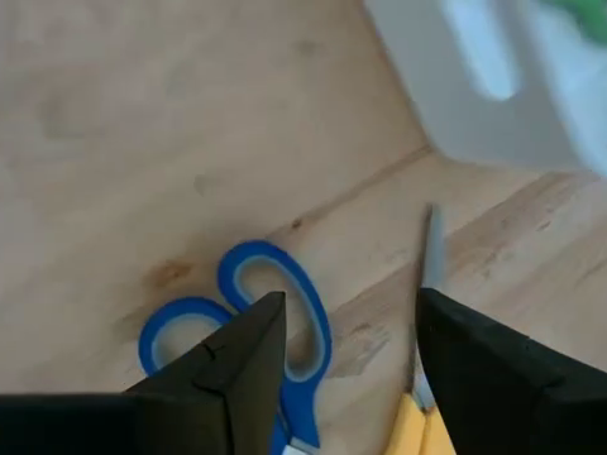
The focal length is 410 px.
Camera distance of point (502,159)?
About 156mm.
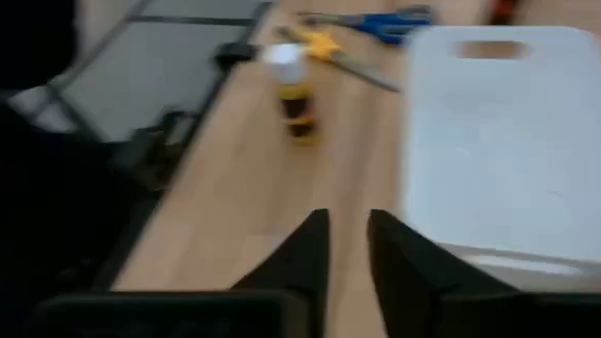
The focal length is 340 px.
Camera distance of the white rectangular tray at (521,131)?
About 293mm.
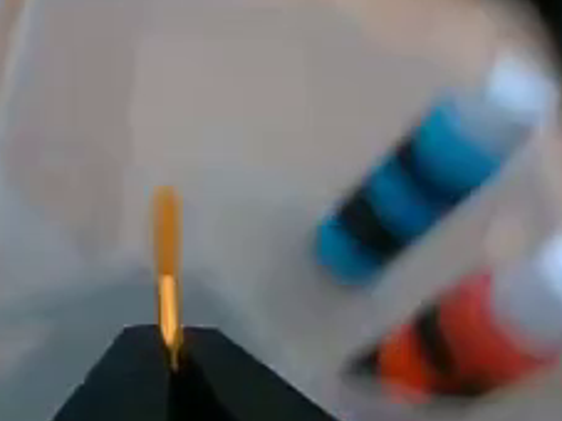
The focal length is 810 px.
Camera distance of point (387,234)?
About 325mm.
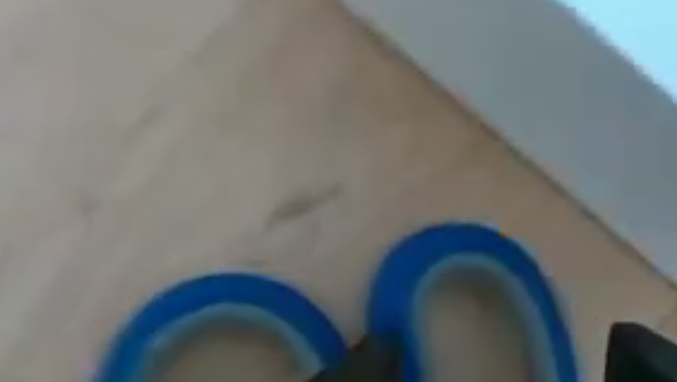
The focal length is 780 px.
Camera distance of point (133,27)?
About 132mm.
